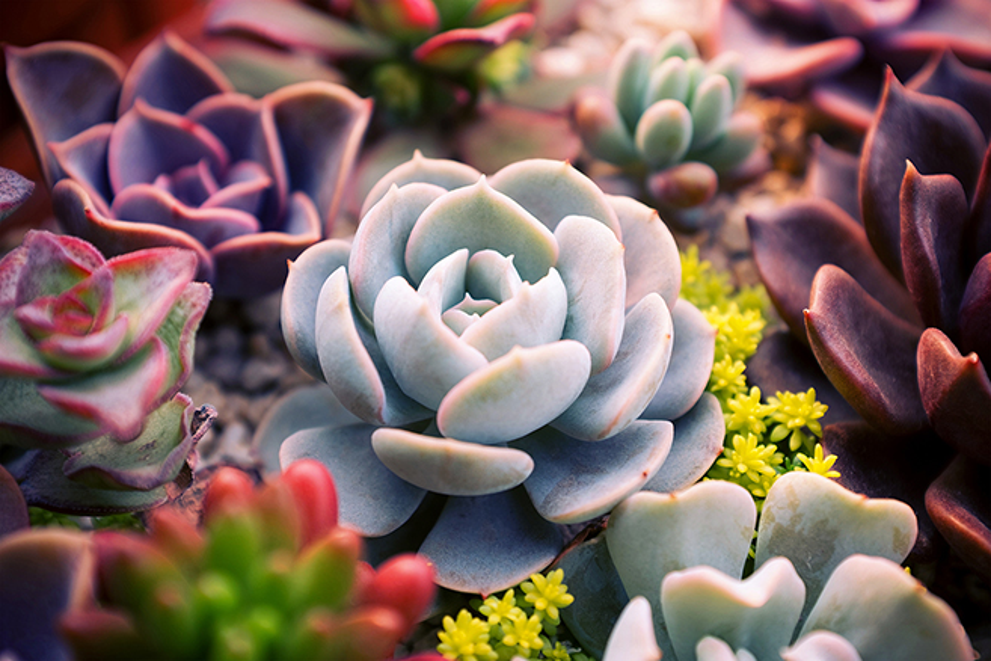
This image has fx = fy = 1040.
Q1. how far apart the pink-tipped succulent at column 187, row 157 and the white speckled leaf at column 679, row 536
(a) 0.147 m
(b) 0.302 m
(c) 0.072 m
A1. (a) 0.147 m

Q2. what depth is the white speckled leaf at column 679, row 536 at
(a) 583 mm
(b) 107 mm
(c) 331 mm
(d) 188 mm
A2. (d) 188 mm

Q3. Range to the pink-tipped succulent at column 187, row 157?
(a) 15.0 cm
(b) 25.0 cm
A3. (b) 25.0 cm

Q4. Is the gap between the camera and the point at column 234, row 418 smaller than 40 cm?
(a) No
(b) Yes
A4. (b) Yes

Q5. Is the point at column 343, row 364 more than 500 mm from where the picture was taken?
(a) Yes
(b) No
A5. (b) No

